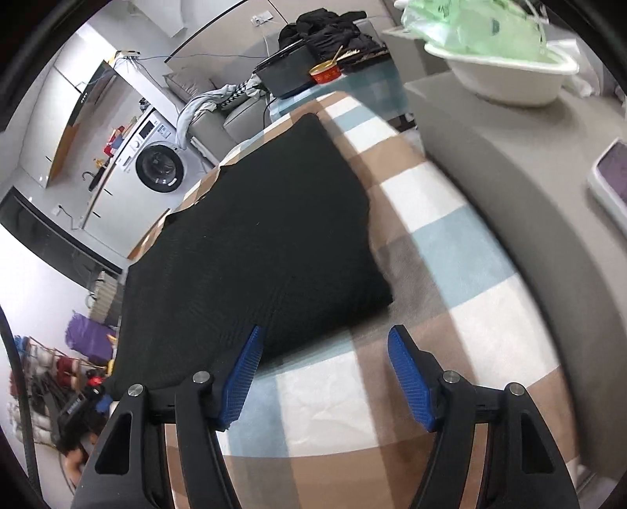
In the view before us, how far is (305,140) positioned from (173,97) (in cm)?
202.8

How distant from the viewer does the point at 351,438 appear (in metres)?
0.122

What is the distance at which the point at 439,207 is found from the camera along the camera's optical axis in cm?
16.9

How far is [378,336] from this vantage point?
14.9 cm

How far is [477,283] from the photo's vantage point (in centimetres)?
13.1

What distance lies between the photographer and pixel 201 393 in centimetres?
6.9

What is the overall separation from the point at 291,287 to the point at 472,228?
0.144 meters

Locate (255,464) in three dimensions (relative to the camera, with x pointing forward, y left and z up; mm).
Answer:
(136, 51, -149)

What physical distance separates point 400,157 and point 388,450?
24.8 cm

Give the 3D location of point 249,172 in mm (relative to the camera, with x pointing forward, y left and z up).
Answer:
(327, 108, 148)

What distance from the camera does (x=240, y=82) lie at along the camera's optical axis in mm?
1710

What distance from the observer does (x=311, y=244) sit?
0.196 meters

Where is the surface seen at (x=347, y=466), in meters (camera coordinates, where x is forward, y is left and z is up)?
(0.112, -0.016, -0.120)

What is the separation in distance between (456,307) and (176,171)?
229.9cm

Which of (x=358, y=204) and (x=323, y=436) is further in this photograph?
(x=358, y=204)

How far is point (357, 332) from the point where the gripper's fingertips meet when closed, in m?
0.036

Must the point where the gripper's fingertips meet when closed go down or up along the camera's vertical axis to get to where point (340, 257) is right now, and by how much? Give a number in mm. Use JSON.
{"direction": "up", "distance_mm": 47}

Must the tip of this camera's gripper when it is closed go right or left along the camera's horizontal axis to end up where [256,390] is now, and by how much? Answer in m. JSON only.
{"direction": "left", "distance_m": 0.053}

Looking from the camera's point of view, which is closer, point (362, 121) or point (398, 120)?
point (362, 121)

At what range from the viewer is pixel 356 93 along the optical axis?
30.92 inches

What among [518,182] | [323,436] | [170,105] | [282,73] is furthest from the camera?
[170,105]

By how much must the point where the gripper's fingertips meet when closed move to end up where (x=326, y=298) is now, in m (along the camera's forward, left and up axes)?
(0.037, -0.002, 0.018)

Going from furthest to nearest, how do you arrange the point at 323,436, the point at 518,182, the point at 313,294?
the point at 313,294 > the point at 323,436 > the point at 518,182

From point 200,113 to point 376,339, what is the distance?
1.867 metres

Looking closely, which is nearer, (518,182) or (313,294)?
(518,182)

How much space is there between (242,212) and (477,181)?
25.0 cm

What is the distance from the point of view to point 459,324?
0.127 metres
